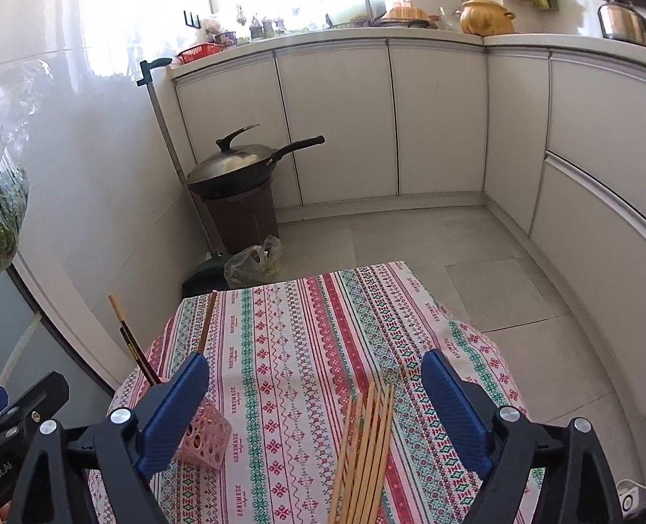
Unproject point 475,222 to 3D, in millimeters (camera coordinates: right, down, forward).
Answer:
(647, -175, 1111)

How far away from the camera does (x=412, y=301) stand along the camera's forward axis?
1.479 ft

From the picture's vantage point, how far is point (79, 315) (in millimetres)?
349

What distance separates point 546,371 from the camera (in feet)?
1.764

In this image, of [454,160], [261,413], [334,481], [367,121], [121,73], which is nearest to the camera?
[334,481]

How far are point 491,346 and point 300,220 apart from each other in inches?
39.63

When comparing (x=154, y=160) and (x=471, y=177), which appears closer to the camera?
(x=154, y=160)

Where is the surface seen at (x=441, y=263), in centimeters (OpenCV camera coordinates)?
(40.2, 0.3, 93.1)

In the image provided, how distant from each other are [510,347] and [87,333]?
3.051 ft

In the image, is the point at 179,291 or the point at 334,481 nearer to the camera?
the point at 334,481

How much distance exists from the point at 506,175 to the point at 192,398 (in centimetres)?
119.3

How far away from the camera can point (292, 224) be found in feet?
4.152

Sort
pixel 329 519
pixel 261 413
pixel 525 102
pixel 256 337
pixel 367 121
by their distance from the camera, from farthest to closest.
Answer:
pixel 367 121
pixel 525 102
pixel 256 337
pixel 261 413
pixel 329 519

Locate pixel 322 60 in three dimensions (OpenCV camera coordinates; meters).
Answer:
(0.004, -0.716, 0.852)

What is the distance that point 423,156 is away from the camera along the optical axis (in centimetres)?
107.0

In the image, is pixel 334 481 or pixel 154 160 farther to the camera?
pixel 154 160

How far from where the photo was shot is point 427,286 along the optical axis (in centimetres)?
85.7

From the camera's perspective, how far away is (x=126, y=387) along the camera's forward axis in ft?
1.231

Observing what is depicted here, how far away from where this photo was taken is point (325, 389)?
35.0 centimetres

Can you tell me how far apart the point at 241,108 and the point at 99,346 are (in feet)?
3.007

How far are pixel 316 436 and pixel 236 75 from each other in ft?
3.602

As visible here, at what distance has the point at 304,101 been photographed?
3.093ft

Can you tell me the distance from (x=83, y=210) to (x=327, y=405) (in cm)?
63.3
